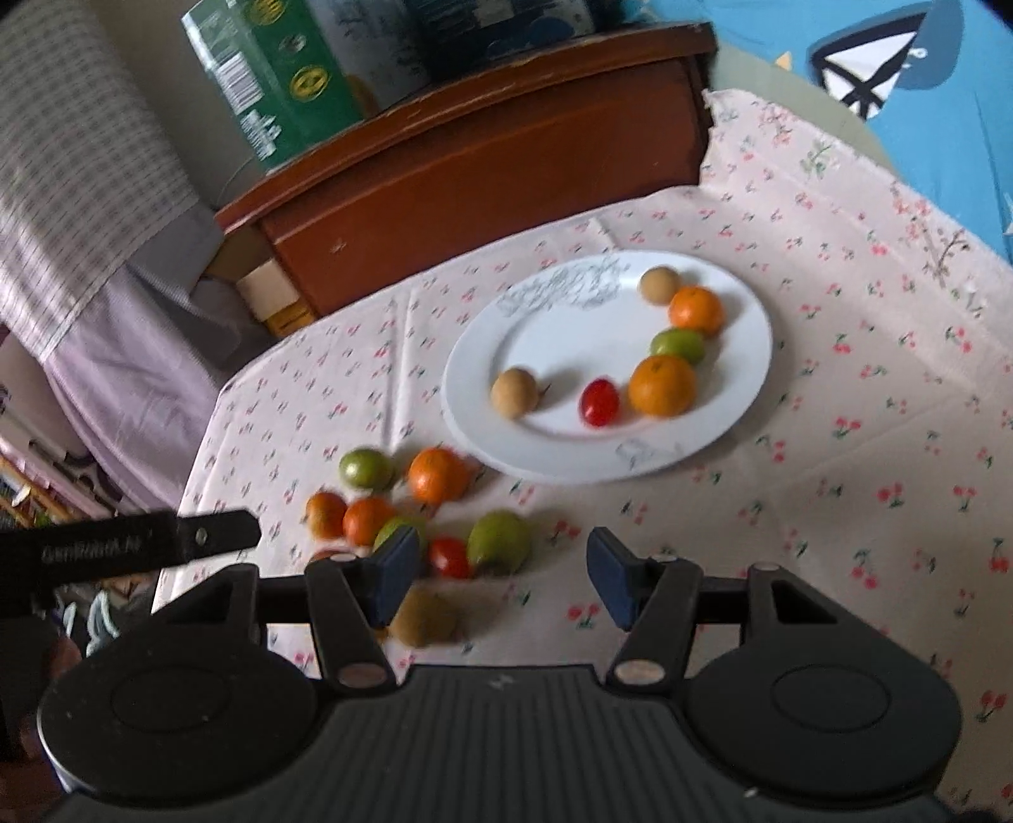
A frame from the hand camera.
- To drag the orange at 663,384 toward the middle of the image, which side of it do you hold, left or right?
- left
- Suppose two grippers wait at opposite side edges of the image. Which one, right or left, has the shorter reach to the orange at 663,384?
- right
